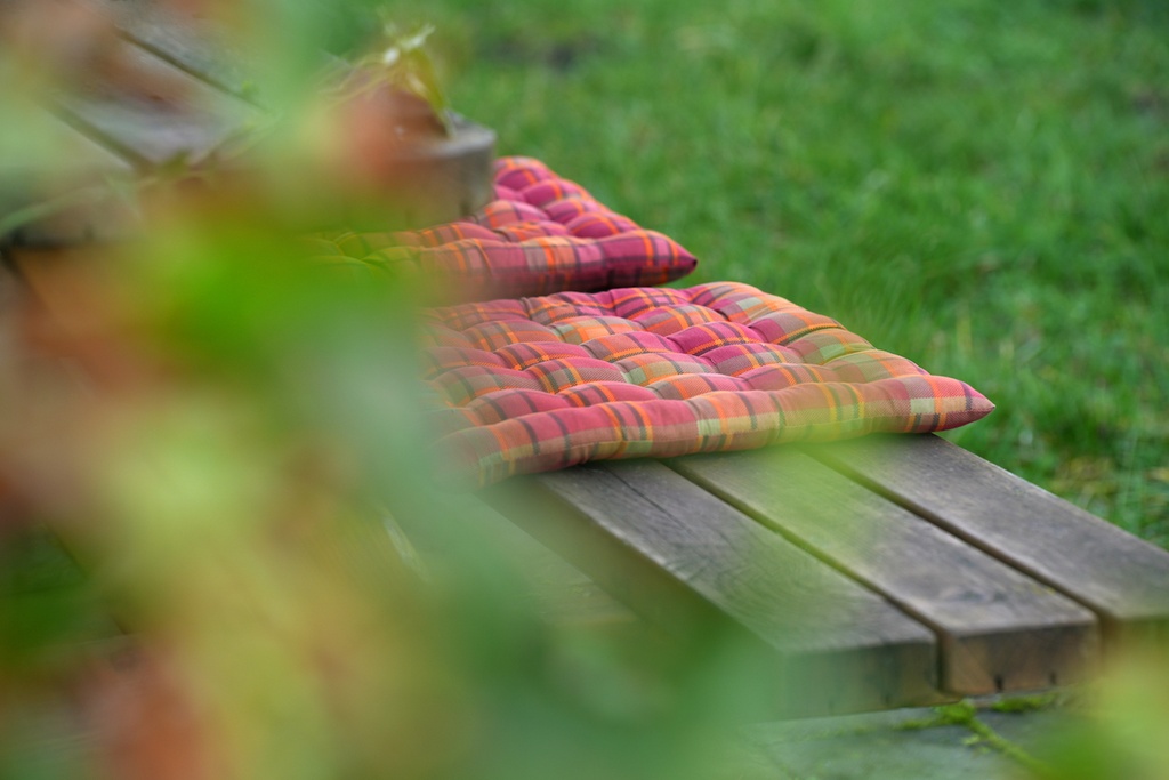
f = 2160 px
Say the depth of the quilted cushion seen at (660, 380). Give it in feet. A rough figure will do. 5ft
